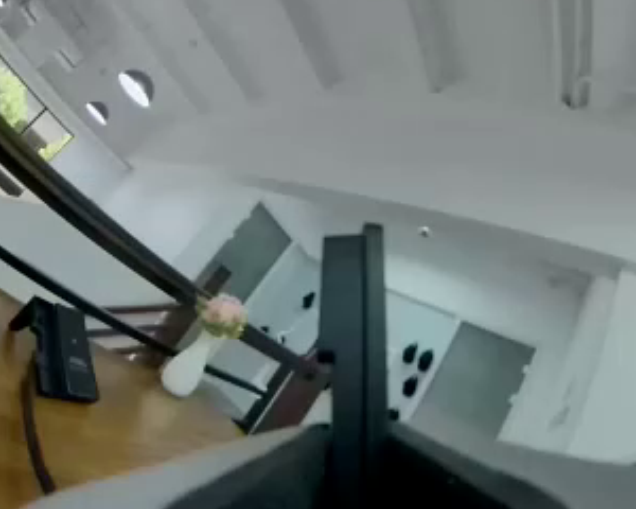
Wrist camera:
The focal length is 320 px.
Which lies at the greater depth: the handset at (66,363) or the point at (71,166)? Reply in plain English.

Comparing the point at (71,166) and the handset at (66,363), the more distant object is the point at (71,166).

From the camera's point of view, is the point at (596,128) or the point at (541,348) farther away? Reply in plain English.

Between the point at (541,348) and the point at (596,128), the one lying at greater depth is the point at (541,348).

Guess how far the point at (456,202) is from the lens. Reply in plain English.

Measured from the camera, the point at (456,202) is 2.11 meters away.

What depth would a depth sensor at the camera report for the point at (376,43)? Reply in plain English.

In this image, the depth of the point at (376,43) is roughly 3.26 meters.

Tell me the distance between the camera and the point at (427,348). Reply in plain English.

From the lens, the point at (427,348) is about 4.12 meters away.

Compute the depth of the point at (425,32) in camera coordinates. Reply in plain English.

The scene depth at the point at (425,32) is 2.73 meters.

